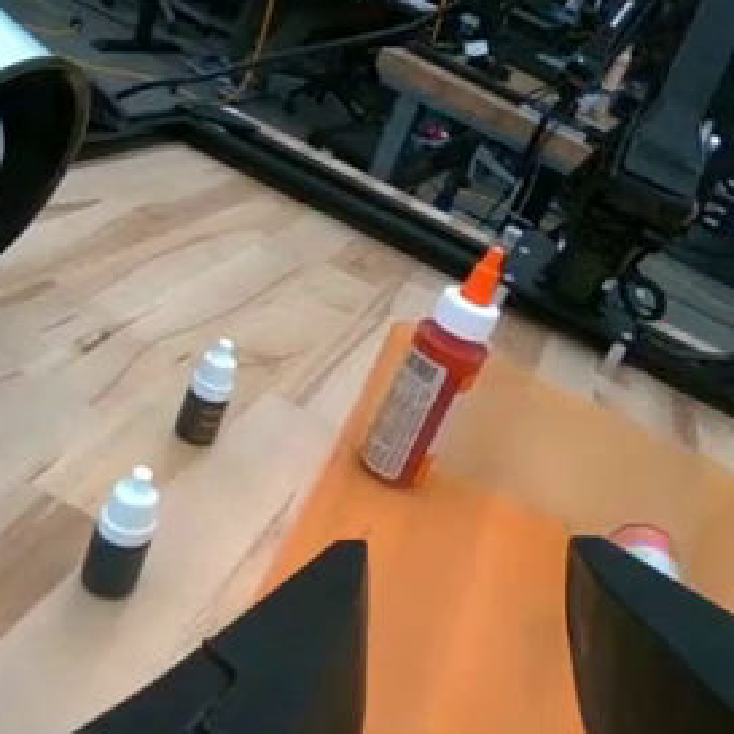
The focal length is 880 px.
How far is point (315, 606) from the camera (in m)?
0.085
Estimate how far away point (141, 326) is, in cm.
46.0
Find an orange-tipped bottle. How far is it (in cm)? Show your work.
Position in the image: (447, 358)
Endpoints: (384, 480), (499, 249)
Span in the image = sqrt((499 - 384)^2 + (480 - 249)^2) = 258 px
Physical span: about 12.1 cm
Depth = focal length * physical span / span in the image = 880 * 12.1 / 258 = 41.3 cm
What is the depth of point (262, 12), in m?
4.458
